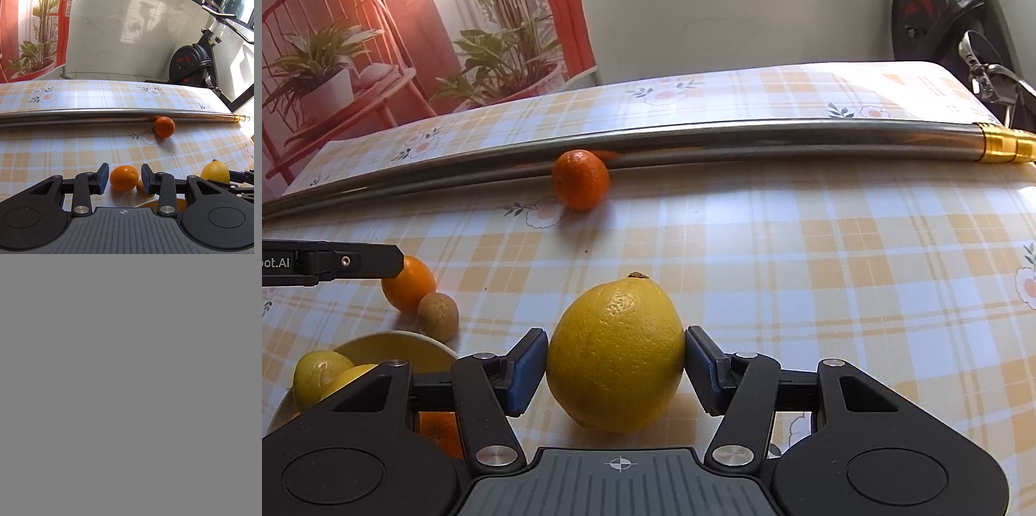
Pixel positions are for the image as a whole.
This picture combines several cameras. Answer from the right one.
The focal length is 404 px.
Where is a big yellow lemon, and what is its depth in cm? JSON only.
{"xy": [615, 357], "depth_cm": 11.6}
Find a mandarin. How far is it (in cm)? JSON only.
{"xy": [581, 180], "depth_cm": 25.0}
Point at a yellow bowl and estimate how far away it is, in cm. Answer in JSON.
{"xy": [392, 344], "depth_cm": 19.8}
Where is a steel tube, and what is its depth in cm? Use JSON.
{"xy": [742, 137], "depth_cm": 25.1}
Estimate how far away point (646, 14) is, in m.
1.17
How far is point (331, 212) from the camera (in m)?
0.37
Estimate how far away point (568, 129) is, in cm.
35.0
